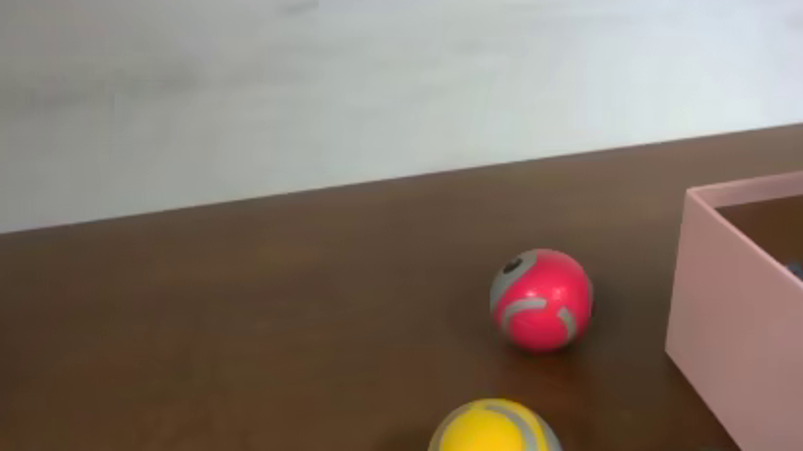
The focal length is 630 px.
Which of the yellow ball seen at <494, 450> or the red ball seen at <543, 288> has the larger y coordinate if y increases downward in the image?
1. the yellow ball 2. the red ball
1. the yellow ball
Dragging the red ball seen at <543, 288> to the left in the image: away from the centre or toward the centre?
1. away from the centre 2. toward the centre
2. toward the centre
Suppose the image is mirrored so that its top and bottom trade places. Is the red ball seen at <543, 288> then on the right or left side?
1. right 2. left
1. right
